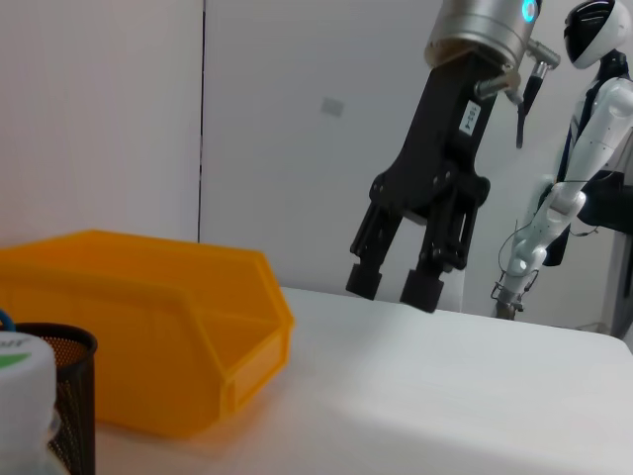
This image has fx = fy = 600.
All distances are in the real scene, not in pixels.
the spot at pixel 324,113 to the spot at pixel 623,148 dist: 1429 mm
dist the spot at pixel 399,20 to the spot at pixel 361,412: 531 mm
distant one of the spot at pixel 70,188, the spot at pixel 361,412: the spot at pixel 70,188
spatial distance the spot at pixel 70,188 to the spot at pixel 26,314: 212 mm
the spot at pixel 615,197 distance from viewpoint: 1906 mm
proximity winner the spot at pixel 399,20 vs the spot at pixel 623,148: the spot at pixel 399,20
